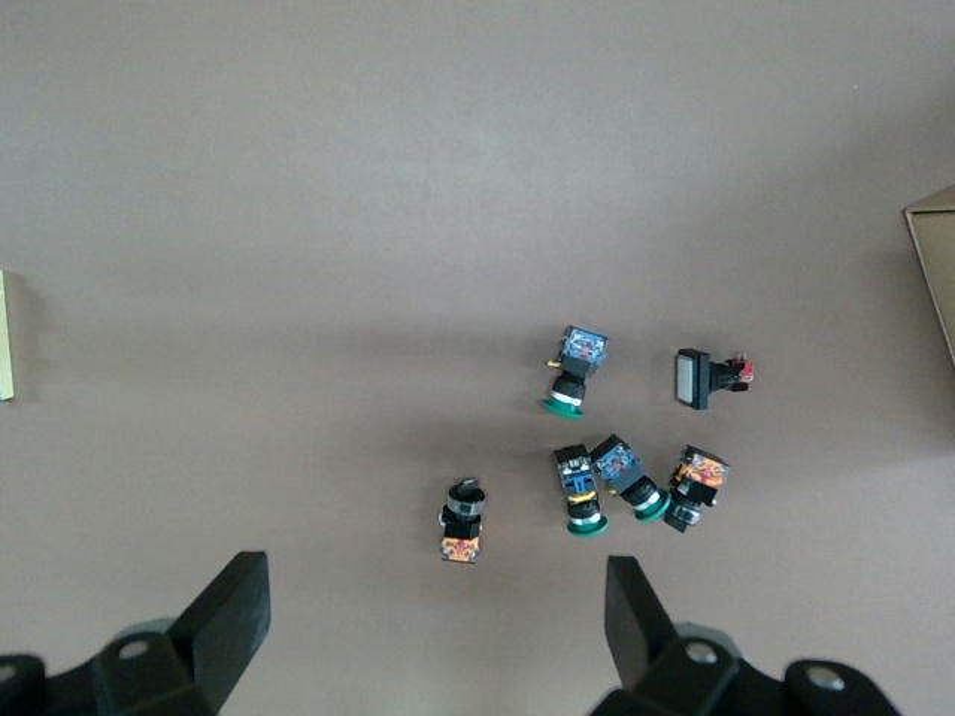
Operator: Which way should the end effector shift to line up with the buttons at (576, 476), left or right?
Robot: right
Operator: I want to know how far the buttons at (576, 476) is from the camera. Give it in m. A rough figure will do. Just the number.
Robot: 0.52
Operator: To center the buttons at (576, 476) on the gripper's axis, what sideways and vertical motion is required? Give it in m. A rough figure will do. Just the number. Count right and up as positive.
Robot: 0.10, -0.09
